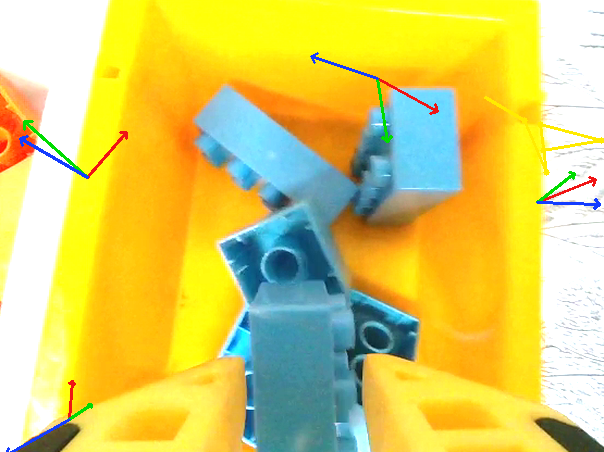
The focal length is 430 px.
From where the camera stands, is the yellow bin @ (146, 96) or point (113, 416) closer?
I'd say point (113, 416).
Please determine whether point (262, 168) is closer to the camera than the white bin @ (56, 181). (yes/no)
no
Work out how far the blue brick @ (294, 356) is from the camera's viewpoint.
3.5 inches, roughly.
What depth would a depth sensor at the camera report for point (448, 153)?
Roughly 4.7 inches from the viewpoint.
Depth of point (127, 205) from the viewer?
The camera is 4.7 inches from point (127, 205).
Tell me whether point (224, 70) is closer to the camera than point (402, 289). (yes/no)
yes
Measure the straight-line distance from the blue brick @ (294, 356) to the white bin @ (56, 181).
Straight line: 2.9 inches.
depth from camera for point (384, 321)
I'd estimate 6.2 inches.
